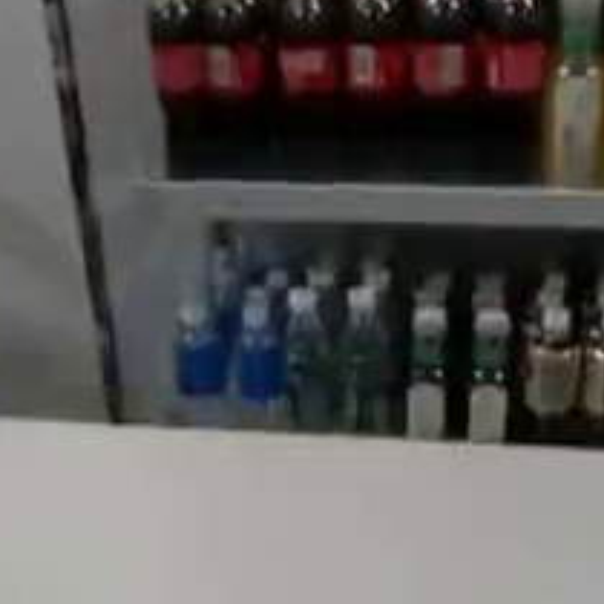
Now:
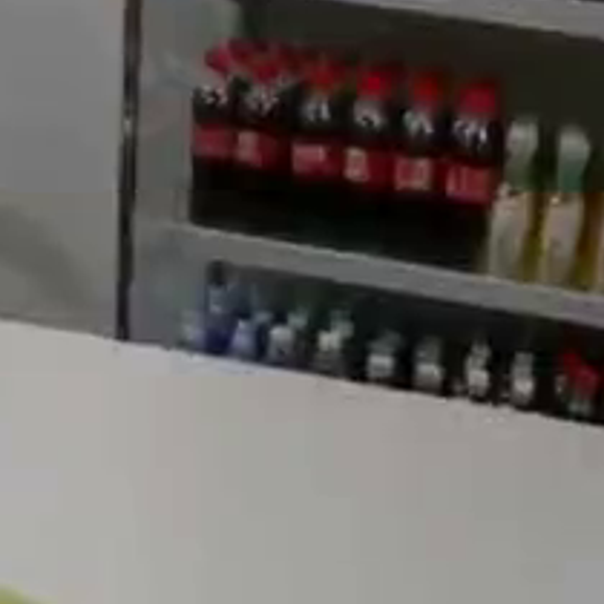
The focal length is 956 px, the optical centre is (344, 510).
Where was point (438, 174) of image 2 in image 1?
[474, 62]
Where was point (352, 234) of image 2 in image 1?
[372, 159]
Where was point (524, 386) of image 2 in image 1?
out of view
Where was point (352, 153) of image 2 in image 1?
[357, 54]
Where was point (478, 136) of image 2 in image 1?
[522, 1]
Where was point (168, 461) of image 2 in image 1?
out of view
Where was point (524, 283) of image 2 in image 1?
out of view
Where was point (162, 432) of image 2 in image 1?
out of view
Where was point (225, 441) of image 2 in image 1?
out of view
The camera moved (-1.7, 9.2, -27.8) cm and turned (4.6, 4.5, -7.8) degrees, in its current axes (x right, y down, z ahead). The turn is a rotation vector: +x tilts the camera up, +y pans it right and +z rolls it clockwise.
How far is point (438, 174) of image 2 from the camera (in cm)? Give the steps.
Match in image 1: (474, 62)
Lens distortion: small
With the camera's turn undone = (474, 62) rotated by (-4.6, -4.5, 7.8) degrees = (447, 172)
Shift in x = 447 - 438 = 9 px, too small to triangulate
Depth: about 129.7 cm
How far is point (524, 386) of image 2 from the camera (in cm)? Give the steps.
Match in image 1: out of view, so can't triangulate
Depth: about 139.5 cm
